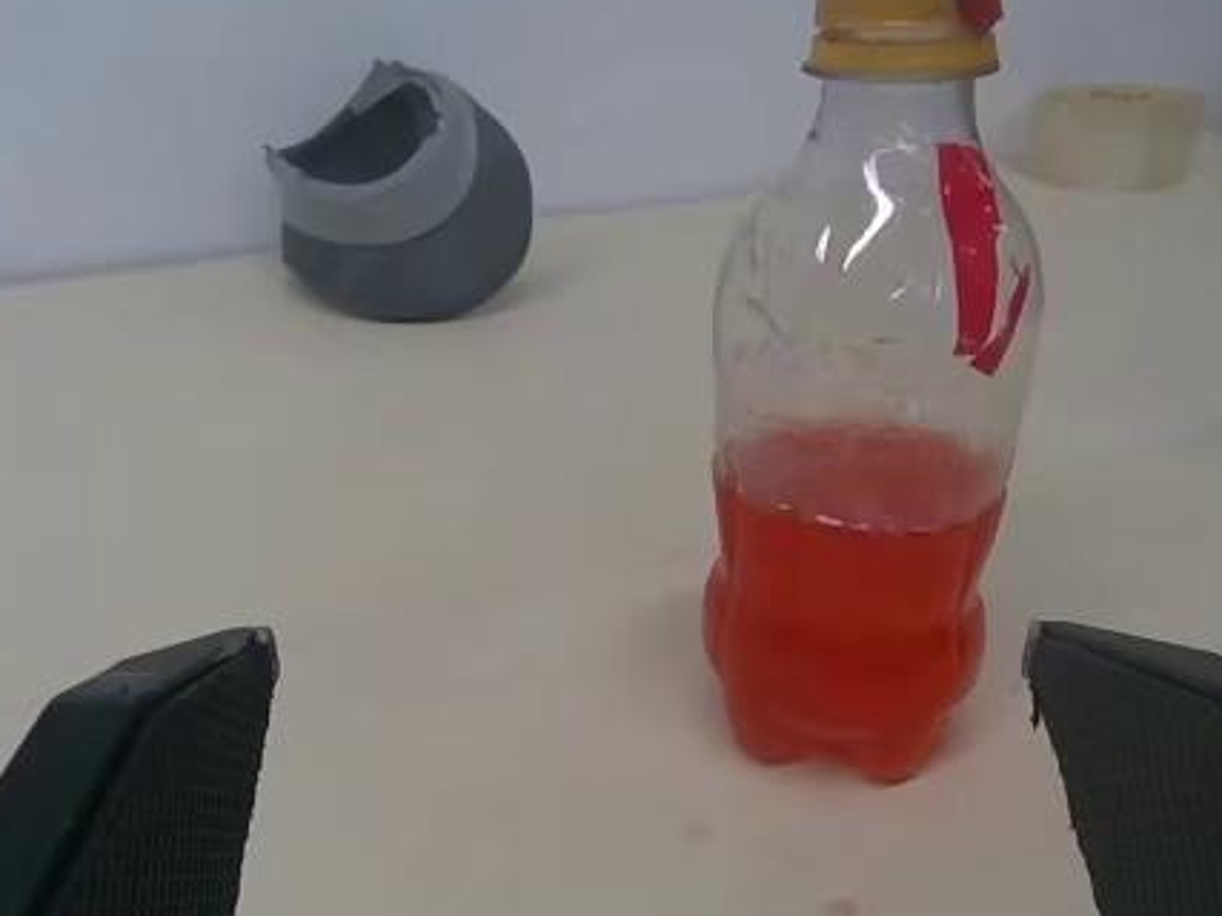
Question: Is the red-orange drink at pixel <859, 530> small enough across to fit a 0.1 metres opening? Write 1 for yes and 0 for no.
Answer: 1

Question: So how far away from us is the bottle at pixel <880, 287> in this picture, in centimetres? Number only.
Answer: 20.3

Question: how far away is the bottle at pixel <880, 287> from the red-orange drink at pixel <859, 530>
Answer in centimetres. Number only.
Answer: 4.9

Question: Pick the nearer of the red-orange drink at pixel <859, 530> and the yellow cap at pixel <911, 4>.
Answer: yellow cap

